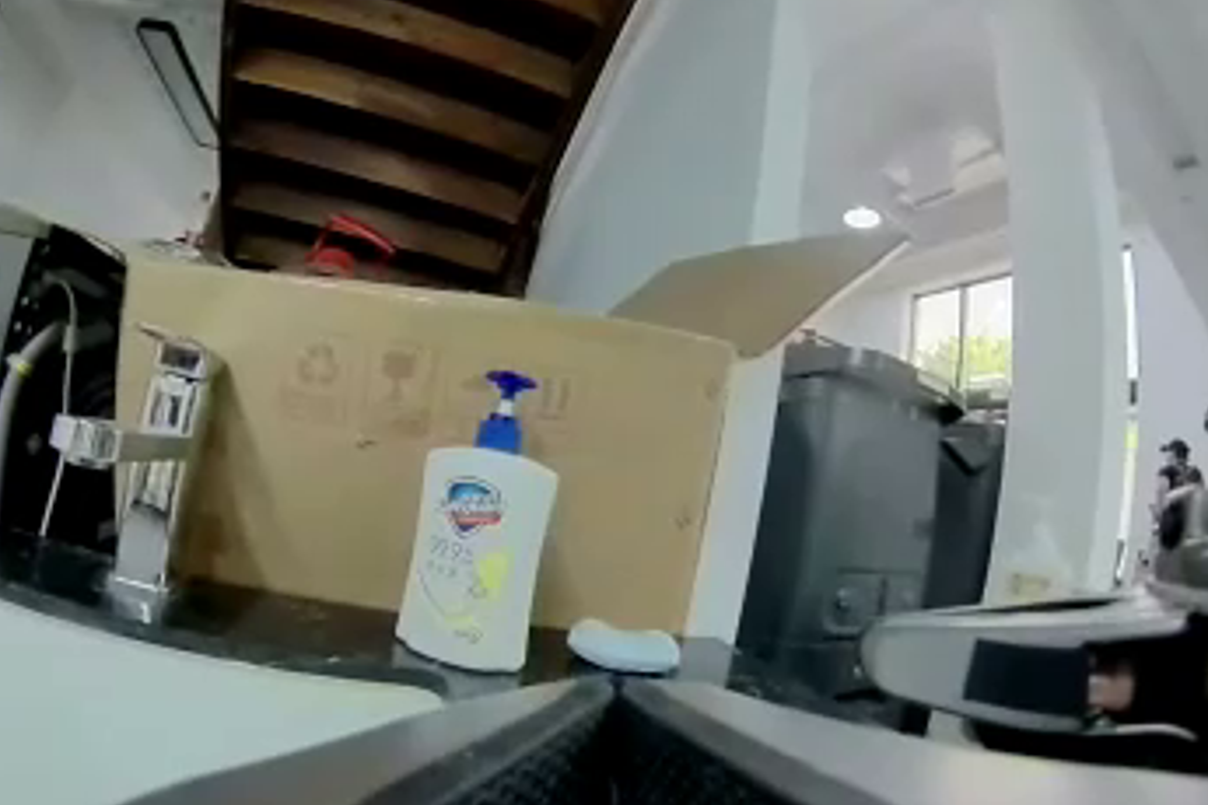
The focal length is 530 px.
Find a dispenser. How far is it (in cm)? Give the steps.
Pixel: (474, 544)
Opposite edges: (420, 510), (544, 532)
Apparent size = √((544 - 420)² + (532 - 510)²) = 126 px
Real size ≈ 8.6 cm
Distance = focal length · real size / apparent size = 530 · 8.6 / 126 = 36.2 cm
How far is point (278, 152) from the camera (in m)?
1.773
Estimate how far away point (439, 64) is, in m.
1.609
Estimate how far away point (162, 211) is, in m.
2.571
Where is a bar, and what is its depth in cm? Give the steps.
Pixel: (625, 649)
Opposite edges: (567, 640), (681, 660)
Apparent size = √((681 - 567)² + (660 - 640)²) = 116 px
Real size ≈ 8.9 cm
Distance = focal length · real size / apparent size = 530 · 8.9 / 116 = 40.7 cm
